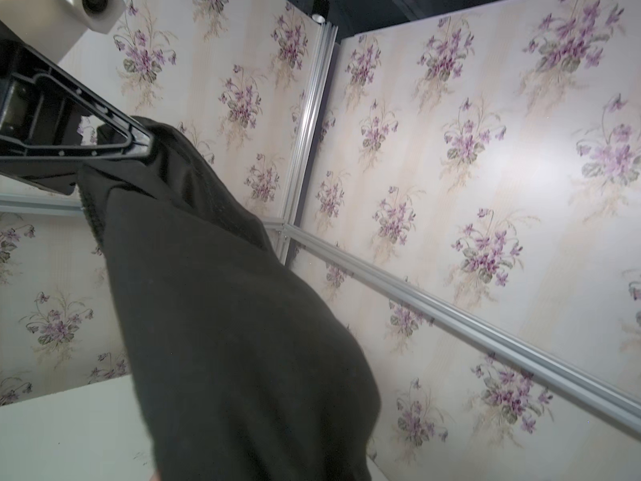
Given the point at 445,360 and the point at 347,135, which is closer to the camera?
the point at 445,360

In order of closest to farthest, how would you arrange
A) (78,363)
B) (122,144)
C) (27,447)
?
(122,144) → (27,447) → (78,363)

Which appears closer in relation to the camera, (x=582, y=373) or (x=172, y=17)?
(x=582, y=373)

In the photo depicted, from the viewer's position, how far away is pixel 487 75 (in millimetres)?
566

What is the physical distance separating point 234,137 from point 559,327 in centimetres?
76.9

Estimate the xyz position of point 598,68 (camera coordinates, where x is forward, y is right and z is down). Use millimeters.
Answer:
(460, 435, -255)

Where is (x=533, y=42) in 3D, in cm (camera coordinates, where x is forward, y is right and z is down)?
(51.8, 38.2, -33.7)

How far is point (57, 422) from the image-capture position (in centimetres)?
49.3

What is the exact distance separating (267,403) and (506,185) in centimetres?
60.4

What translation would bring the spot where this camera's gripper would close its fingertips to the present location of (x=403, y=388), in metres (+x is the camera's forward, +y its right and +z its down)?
(0.554, 0.197, 0.272)

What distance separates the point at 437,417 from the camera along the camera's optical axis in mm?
594

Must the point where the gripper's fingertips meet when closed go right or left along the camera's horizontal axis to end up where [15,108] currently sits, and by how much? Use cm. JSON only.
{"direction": "left", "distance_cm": 15.8}

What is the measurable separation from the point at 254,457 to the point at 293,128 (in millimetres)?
840

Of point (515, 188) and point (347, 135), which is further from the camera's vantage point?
point (347, 135)

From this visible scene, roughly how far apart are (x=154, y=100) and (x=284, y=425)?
2.264 feet

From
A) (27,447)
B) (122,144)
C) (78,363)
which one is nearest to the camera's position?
(122,144)

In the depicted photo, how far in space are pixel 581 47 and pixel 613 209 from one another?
25.5 cm

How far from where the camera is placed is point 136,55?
516mm

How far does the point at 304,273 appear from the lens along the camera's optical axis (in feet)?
2.989

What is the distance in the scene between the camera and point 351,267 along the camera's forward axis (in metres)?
0.677

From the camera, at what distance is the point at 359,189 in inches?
30.40

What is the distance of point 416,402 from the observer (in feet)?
2.048

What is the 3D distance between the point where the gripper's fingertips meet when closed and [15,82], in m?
0.207

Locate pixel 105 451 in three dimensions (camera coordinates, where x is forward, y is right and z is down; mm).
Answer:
(478, -406, 370)

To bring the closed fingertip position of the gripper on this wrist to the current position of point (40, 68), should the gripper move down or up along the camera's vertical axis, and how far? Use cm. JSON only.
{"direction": "up", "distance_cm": 14.2}

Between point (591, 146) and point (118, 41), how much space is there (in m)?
0.850

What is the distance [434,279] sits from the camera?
62.2 cm
